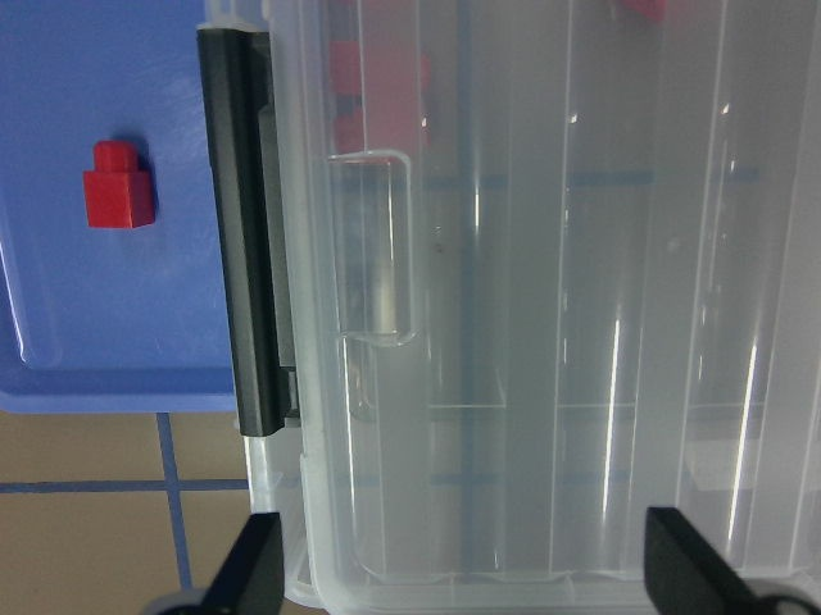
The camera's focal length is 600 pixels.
1. Whats the length of the block seen at 119,186
(a) 0.032 meters
(b) 0.059 meters
(b)
2. Length of the straight line joining the block seen at 119,186 and the bar seen at 245,256?
(a) 0.099 meters
(b) 0.049 meters
(c) 0.203 meters
(c)
3. Identify whichever of the bar seen at 245,256 and the block seen at 119,186 lies farther from the camera.
(a) the block
(b) the bar
(a)
